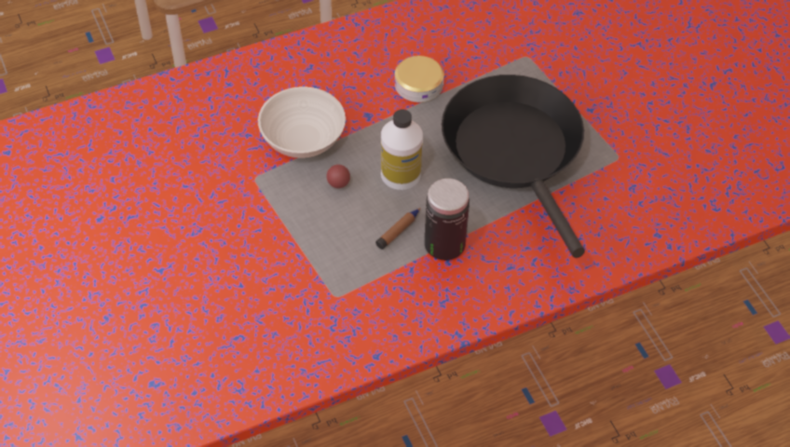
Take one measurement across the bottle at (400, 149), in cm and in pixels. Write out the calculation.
True span ≈ 6.4 cm
Opposite edges: (381, 149), (421, 149)
Apparent span = 421 - 381 = 40 px
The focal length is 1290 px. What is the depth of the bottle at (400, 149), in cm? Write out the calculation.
Distance = focal length * true span / apparent span = 1290 * 6.4 / 40 = 206.4 cm
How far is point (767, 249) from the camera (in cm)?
311.4
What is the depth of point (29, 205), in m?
2.108
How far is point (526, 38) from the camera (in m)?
2.345
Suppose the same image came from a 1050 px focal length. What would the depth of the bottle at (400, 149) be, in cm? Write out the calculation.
Distance = focal length * true span / apparent span = 1050 * 6.4 / 40 = 168.0 cm
